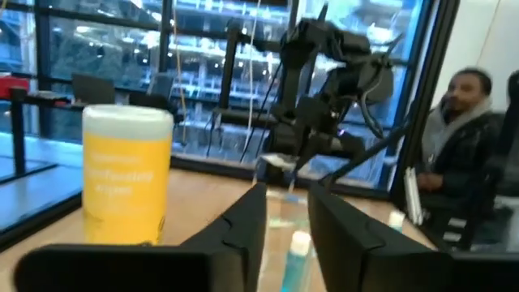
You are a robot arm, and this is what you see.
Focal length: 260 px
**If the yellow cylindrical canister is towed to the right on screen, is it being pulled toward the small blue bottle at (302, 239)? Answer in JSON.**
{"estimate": "yes"}

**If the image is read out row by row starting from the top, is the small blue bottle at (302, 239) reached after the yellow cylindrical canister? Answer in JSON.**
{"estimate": "yes"}

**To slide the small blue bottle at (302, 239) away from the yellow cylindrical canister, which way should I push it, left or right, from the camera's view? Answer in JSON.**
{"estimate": "right"}

